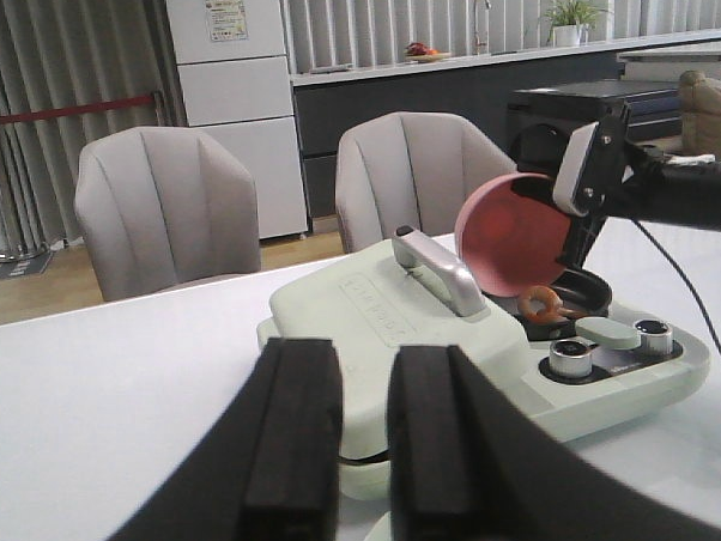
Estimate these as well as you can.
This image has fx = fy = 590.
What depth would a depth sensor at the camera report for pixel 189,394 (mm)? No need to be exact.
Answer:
Around 636 millimeters.
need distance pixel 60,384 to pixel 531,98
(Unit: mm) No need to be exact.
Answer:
Around 2168 millimeters.
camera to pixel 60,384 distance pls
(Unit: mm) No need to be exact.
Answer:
Around 683 millimeters.
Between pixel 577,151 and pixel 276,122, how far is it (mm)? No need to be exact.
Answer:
Around 2948 millimeters.
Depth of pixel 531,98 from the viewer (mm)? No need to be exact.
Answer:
Around 2390 millimeters.
